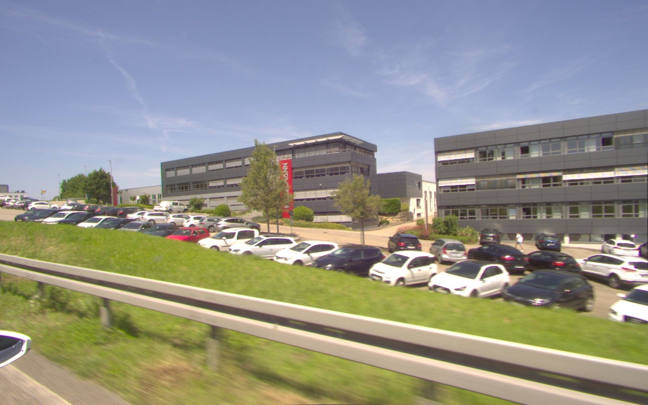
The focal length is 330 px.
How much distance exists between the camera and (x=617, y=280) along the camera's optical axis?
17842mm

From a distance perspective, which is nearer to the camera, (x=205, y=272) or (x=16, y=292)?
(x=16, y=292)

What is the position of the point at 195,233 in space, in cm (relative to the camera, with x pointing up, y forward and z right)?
(-174, 2405, -933)

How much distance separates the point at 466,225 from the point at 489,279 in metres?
27.4

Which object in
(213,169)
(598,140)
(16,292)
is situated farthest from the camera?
(213,169)

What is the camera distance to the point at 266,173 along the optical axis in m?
29.4

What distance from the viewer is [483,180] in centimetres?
3865

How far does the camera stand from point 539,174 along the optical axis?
118 feet

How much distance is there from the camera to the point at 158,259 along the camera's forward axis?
34.7 ft

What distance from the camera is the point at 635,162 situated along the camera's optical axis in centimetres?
3172

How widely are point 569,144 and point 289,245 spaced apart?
124ft

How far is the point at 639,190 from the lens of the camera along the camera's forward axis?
103 feet

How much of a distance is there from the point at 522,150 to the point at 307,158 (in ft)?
95.9

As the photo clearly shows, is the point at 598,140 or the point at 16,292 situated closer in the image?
the point at 16,292

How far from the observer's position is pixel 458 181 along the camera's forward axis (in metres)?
40.0

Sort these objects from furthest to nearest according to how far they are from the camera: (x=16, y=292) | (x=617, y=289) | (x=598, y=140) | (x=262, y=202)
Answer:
(x=598, y=140), (x=262, y=202), (x=617, y=289), (x=16, y=292)

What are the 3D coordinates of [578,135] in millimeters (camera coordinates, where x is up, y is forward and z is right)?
(7175, 33876, 26028)

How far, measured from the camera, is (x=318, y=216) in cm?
5053

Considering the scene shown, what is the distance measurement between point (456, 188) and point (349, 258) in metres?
31.8

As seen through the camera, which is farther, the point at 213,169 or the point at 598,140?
the point at 213,169

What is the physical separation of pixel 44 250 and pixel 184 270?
433cm

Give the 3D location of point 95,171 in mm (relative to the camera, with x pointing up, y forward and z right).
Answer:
(8535, 79489, -54905)

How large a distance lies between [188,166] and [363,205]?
182ft
